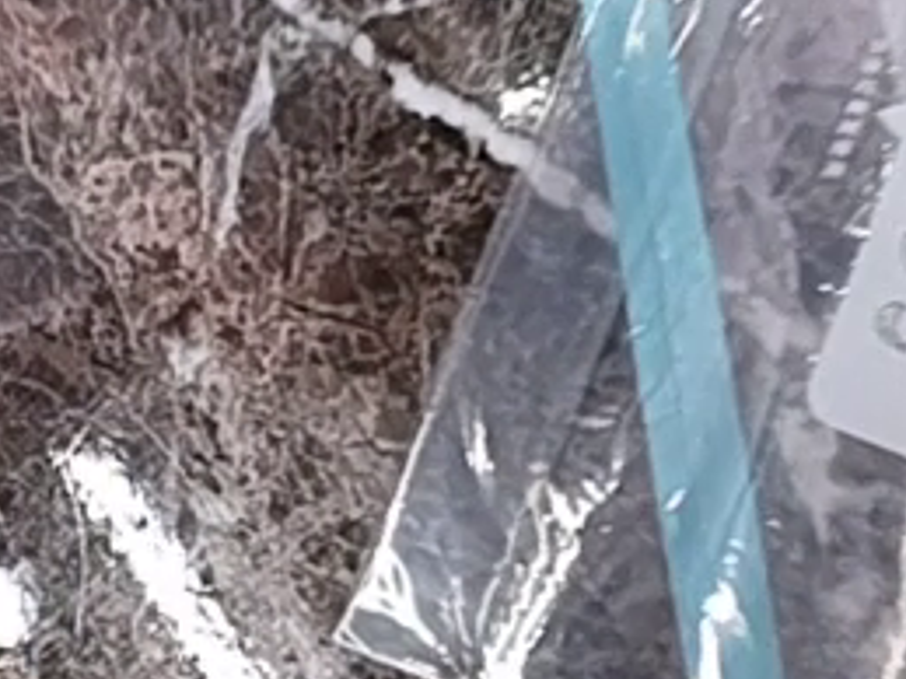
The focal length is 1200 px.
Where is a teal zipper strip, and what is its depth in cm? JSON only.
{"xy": [680, 351], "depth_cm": 17.3}
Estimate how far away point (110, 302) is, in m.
0.195
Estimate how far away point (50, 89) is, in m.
0.207
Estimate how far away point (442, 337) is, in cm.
18.4
